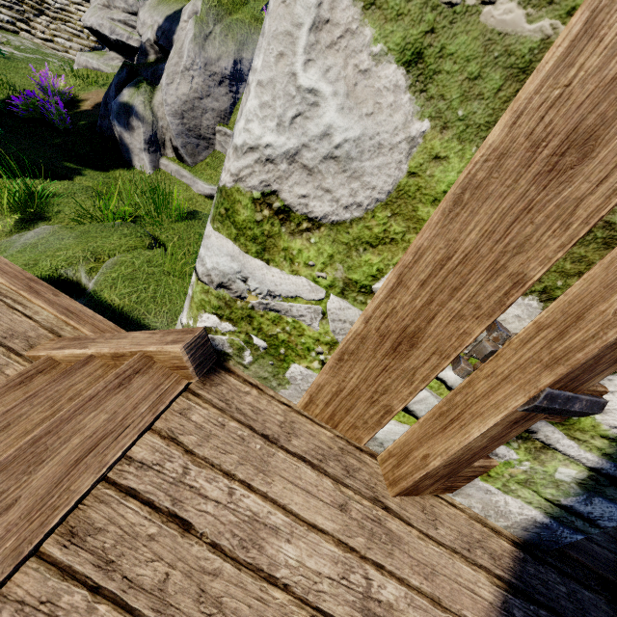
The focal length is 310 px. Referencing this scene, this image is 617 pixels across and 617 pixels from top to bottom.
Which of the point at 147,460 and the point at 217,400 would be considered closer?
the point at 147,460

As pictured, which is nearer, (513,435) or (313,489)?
(513,435)

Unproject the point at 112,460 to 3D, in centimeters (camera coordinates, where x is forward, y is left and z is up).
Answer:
(109, 69, -54)

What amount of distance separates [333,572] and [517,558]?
106cm

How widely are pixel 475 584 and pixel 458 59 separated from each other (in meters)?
1.99

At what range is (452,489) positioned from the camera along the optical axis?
158 centimetres

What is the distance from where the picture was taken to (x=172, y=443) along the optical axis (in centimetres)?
125

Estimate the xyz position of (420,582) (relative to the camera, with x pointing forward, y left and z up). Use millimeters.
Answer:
(1259, -458, -1119)

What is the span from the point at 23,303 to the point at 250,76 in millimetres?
2039

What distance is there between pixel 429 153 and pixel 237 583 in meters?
1.52

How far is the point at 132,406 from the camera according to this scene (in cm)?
125

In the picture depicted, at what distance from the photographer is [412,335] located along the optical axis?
4.16 feet

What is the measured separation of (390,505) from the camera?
1.46 meters

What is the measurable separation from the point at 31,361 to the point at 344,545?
1929 mm

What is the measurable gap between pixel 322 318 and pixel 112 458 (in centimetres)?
94

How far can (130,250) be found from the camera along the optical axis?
12.5 feet

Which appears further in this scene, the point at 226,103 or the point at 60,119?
the point at 60,119

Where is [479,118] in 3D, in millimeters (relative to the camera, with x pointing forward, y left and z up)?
(901, -500, 556)

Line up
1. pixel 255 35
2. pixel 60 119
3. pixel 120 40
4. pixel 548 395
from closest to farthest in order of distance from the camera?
pixel 548 395
pixel 255 35
pixel 60 119
pixel 120 40

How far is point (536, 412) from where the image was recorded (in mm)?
1094

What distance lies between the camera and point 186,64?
5199mm

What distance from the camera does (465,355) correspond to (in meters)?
1.24

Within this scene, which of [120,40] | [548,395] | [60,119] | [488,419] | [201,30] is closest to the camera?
[548,395]
